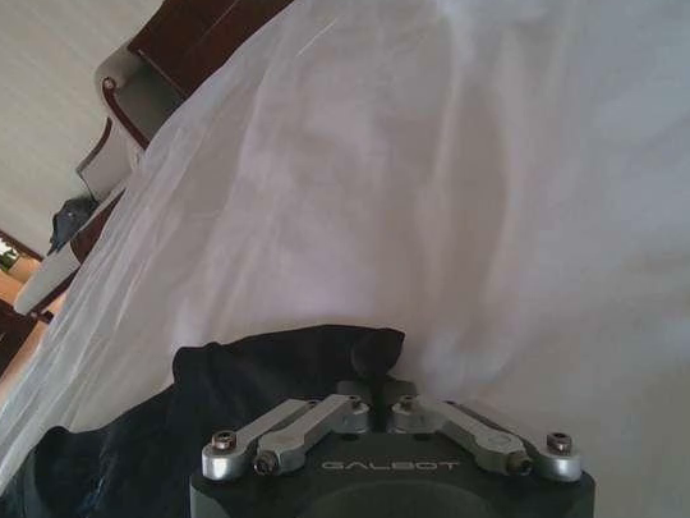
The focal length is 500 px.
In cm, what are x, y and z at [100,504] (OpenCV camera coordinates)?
(-13.8, 13.9, 27.7)

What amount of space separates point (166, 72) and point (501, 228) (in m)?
2.878

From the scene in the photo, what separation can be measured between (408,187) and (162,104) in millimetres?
2931

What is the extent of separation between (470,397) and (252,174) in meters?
0.366

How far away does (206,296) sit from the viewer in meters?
0.382

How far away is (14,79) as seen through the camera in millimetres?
3202

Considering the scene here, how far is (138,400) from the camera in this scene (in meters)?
0.347

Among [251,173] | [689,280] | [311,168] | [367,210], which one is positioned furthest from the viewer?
[251,173]

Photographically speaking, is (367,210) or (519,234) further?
(367,210)

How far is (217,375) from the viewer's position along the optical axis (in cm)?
27.2

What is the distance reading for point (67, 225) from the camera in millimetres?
3461

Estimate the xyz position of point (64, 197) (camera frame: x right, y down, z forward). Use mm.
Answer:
(-2079, -454, 3724)

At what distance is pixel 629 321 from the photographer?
157mm

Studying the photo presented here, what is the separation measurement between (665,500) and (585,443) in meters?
0.025

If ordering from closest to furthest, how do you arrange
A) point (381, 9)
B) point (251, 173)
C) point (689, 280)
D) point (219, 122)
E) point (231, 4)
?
point (689, 280)
point (251, 173)
point (381, 9)
point (219, 122)
point (231, 4)

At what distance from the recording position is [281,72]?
2.261ft

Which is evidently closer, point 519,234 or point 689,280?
point 689,280

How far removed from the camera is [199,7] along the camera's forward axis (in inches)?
99.53

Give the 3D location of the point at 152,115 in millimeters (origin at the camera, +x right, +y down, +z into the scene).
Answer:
(-1053, -784, 2768)

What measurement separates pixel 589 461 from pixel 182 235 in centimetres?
45.6

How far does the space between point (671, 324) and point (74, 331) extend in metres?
0.638

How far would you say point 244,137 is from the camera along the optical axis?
614 millimetres
